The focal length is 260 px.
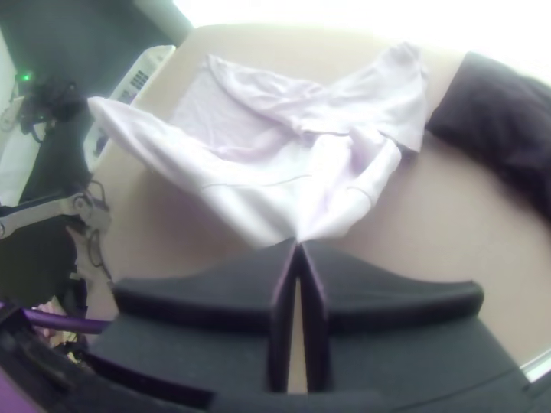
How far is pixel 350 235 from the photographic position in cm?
30.9

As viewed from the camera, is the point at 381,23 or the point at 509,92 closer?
the point at 509,92

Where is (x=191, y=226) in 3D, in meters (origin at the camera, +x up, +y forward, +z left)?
(-0.036, 0.443, 0.146)

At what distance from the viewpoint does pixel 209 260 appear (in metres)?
0.40

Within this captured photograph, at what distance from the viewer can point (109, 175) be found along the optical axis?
0.69 meters

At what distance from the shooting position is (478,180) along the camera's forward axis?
9.63 inches

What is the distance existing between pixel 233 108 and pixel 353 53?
0.829 feet

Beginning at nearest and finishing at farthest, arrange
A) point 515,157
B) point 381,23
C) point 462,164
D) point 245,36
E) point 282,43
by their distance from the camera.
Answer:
point 515,157
point 462,164
point 381,23
point 282,43
point 245,36

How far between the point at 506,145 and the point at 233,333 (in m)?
0.32

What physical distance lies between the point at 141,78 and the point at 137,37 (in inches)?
24.74

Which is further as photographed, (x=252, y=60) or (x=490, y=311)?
(x=252, y=60)

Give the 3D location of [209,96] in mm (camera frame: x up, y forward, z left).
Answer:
(242, 542, 154)

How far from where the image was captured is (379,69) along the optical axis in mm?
309

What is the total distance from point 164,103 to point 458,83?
2.269 feet

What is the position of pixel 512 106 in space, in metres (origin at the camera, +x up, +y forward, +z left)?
(0.108, 0.195, -0.275)

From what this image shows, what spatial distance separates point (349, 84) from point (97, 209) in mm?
650

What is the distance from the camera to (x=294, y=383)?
10.88 inches

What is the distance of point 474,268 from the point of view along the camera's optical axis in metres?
0.22

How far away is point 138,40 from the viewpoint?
1.32m

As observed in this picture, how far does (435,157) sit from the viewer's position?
0.28 meters

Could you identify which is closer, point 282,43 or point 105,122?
point 105,122

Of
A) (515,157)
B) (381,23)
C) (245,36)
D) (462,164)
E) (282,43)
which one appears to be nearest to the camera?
(515,157)

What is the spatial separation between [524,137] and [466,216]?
0.12 m
